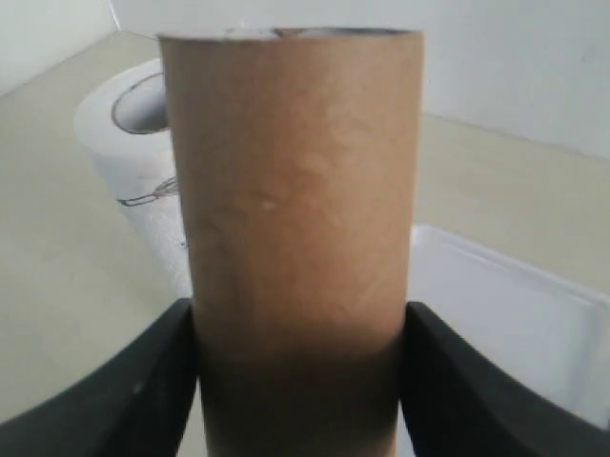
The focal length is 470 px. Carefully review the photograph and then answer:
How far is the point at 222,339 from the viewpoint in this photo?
95 mm

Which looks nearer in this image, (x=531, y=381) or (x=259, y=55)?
(x=259, y=55)

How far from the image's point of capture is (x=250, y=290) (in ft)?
0.284

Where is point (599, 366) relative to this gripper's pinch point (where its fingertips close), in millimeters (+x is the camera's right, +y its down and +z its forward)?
(214, 81, 221)

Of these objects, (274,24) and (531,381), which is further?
(274,24)

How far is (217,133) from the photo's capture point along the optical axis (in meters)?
0.076

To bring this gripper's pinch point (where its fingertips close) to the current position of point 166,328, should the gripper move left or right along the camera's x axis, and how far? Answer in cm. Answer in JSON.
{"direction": "left", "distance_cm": 2.8}

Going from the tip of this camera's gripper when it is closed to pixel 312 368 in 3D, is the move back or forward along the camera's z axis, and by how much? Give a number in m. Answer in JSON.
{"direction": "back", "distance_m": 0.029}

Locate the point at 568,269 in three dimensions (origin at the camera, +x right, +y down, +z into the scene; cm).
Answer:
(22.8, 5.3, 40.8)

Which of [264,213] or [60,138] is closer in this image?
[264,213]

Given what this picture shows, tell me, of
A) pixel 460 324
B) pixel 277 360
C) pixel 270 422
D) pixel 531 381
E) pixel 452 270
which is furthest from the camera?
pixel 452 270

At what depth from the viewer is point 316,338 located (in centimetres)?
9.1

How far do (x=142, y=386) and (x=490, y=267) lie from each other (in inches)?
15.40

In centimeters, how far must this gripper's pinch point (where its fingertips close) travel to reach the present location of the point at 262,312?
3.5

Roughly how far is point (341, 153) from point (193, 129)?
25 millimetres

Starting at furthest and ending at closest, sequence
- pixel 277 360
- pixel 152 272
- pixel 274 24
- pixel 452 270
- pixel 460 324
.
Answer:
pixel 274 24 > pixel 152 272 > pixel 452 270 > pixel 460 324 > pixel 277 360

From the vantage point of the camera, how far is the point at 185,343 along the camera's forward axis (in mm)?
103

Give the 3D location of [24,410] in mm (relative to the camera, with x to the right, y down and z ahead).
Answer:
(-229, 165, 388)

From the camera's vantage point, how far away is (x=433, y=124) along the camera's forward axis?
1.897 feet

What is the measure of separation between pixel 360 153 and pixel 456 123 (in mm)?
535

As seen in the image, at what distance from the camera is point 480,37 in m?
0.486

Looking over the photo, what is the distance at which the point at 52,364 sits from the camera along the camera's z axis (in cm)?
41.4

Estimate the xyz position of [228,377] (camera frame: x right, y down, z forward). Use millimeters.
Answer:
(-16, 35, 98)

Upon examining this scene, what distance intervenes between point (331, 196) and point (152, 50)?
80.1 centimetres

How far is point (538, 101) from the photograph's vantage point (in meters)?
0.500

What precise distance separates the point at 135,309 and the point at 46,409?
394 mm

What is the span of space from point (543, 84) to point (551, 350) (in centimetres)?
27.4
